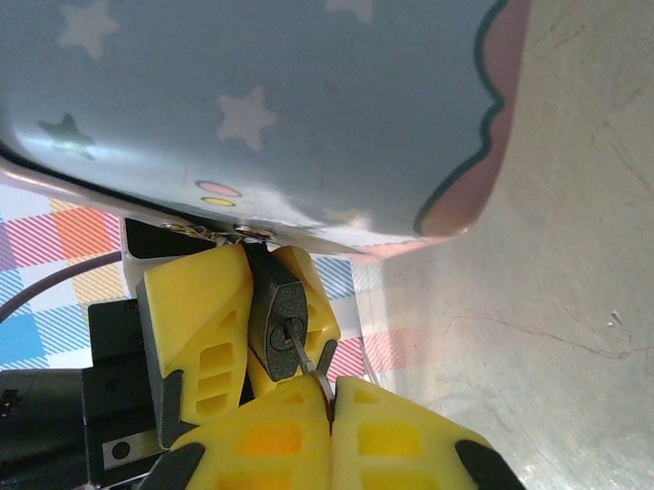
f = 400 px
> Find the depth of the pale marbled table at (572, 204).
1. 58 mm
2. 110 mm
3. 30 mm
2. 110 mm
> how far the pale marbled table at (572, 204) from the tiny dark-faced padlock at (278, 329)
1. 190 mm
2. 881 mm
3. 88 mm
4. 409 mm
3. 88 mm
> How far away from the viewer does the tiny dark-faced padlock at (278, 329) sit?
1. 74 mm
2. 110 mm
2. 110 mm
